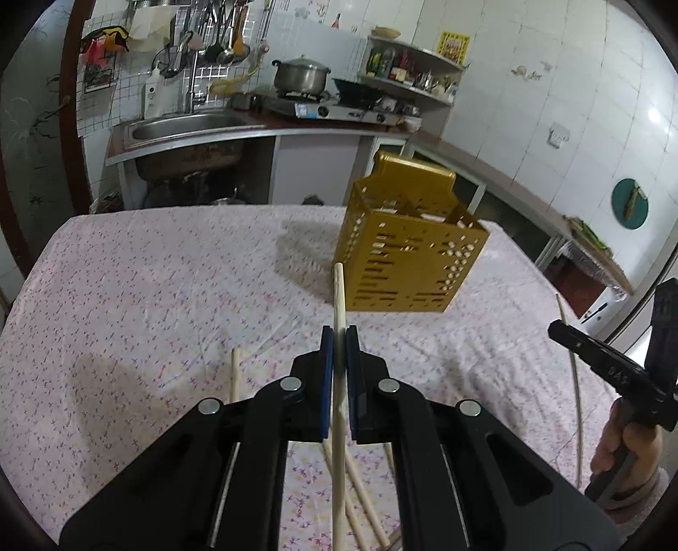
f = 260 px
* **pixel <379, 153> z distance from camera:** 10.4 in.
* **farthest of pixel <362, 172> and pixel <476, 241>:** Pixel <362, 172>.
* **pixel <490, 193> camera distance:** 47.4 in.
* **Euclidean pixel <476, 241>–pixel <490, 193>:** 47.9 in.
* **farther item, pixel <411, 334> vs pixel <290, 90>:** Pixel <290, 90>.
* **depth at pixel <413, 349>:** 10.9 in.
